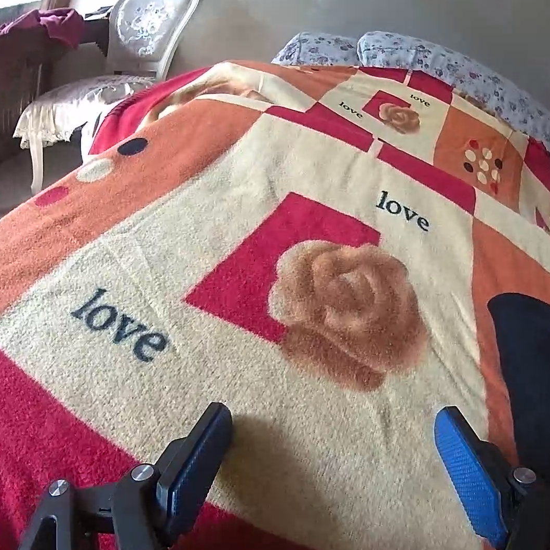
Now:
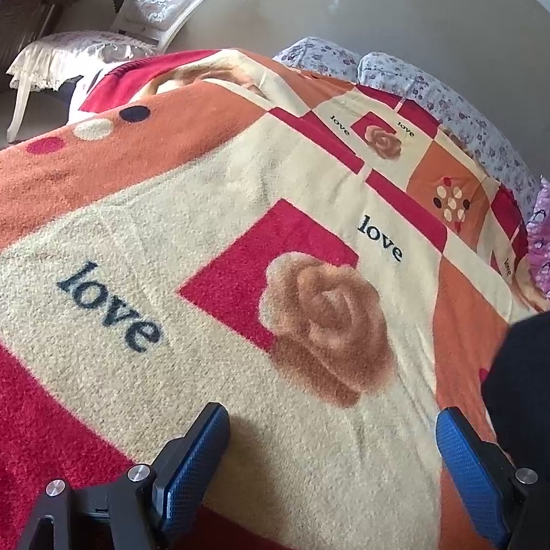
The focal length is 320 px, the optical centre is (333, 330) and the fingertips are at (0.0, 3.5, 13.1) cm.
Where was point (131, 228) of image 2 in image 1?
[137, 250]
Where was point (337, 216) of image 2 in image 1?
[351, 198]
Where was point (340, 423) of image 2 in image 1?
[362, 408]
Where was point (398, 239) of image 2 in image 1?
[422, 209]
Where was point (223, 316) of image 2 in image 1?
[230, 315]
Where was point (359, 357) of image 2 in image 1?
[383, 335]
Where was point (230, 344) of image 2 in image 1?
[238, 341]
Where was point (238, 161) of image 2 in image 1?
[241, 166]
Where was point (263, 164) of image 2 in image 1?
[267, 163]
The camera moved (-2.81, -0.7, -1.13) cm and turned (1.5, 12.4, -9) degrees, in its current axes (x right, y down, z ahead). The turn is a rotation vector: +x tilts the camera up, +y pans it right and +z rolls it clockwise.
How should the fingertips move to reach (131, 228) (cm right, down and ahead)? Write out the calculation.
In image 1: (137, 250)
Lens distortion: large, but it has little effect on this depth
Without the rotation = (137, 250) rotated by (-1.5, -12.4, 9) degrees = (46, 205)
Parallax in x = 46 - 131 = -85 px
Pixels from centre = 46 - 333 = -287 px
Depth = (focal length × move right - pixels from centre × move ahead) / parallax = (320 × (-2.81) - (-287) × (-1.13)) / (-85) = (-899.2 - 324.31) / (-85) = -1223.51 / (-85) = 14.4 cm
Right of the camera ≈ -11.1 cm
Down from the camera ≈ -5.6 cm
Offset = (right, down, depth) - fingertips = (-11.1, -5.6, 14.4) - (0.0, 3.5, 13.1) = (-11.1, -9.1, 1.3) cm
Between the fingers? no
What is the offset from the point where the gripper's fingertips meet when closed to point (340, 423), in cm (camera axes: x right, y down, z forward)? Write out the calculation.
In image 1: (362, 408)
Lens distortion: small
Without the rotation = (362, 408) rotated by (-1.5, -12.4, 9) degrees = (279, 416)
Parallax in x = 279 - 340 = -61 px
Pixels from centre = 279 - 333 = -54 px
Depth = (focal length × move right - pixels from centre × move ahead) / parallax = (320 × (-2.81) - (-54) × (-1.13)) / (-61) = (-899.2 - 61.02) / (-61) = -960.22 / (-61) = 15.7 cm
Right of the camera = (x - centre x) × depth / focal length = (340 - 333) × 15.7 / 320 = 0.3 cm
Down from the camera = (y - centre y) × depth / focal length = (423 - 330) × 15.7 / 320 = 4.6 cm
Offset = (right, down, depth) - fingertips = (0.3, 4.6, 15.7) - (0.0, 3.5, 13.1) = (0.3, 1.1, 2.6) cm
Between the fingers? no
